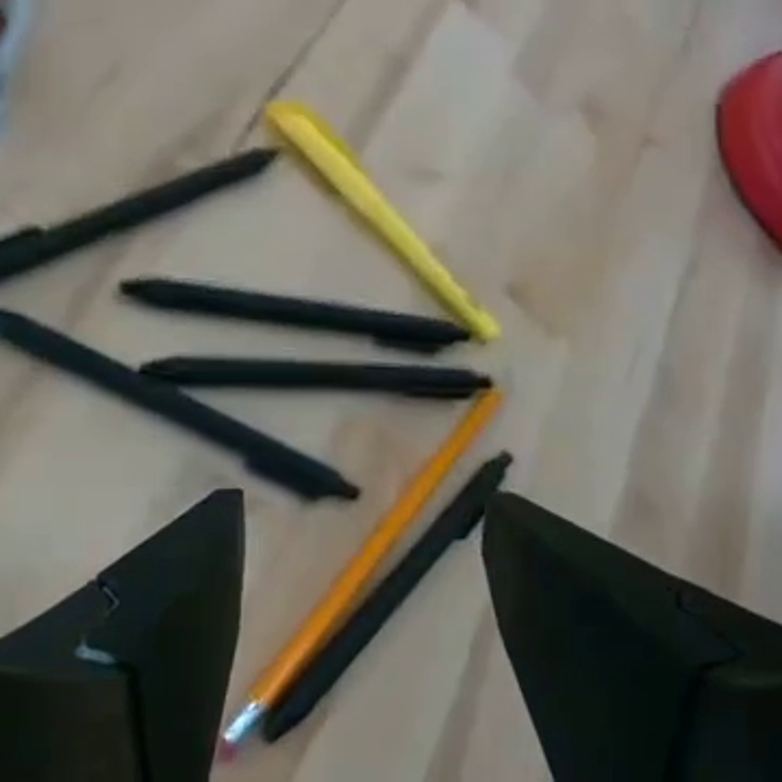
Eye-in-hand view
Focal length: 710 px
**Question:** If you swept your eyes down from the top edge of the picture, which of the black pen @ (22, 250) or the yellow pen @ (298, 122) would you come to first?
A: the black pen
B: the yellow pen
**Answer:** B

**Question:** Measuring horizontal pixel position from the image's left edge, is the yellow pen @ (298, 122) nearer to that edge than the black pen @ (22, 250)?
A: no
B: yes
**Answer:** A

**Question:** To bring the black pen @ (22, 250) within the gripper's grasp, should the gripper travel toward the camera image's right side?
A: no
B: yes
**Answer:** A

